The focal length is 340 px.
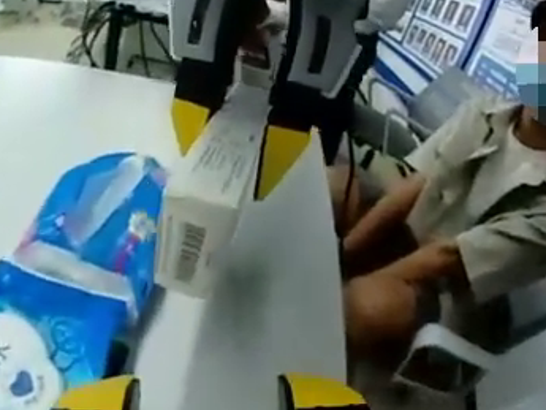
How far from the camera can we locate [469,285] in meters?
0.576

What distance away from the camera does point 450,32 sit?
1.989m

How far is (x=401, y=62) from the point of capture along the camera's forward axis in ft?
8.652

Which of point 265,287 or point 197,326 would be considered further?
point 265,287

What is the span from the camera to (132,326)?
207 millimetres

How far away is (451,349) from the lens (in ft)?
1.724

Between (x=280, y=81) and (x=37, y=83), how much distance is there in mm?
453

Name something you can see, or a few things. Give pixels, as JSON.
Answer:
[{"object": "seated person", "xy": [499, 186]}]

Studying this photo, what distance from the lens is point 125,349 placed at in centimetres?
19.0

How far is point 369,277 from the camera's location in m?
0.610

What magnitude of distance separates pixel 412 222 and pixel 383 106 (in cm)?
121.4

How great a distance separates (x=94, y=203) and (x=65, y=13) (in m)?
2.400

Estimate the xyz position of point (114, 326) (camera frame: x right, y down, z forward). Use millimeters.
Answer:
(-90, 71, 169)

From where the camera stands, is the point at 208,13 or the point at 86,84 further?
the point at 86,84

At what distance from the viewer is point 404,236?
0.720 m

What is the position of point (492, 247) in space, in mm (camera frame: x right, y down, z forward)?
(391, 64, 490)

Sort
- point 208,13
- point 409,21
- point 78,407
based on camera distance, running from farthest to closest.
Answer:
1. point 409,21
2. point 208,13
3. point 78,407

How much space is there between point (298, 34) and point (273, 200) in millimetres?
243
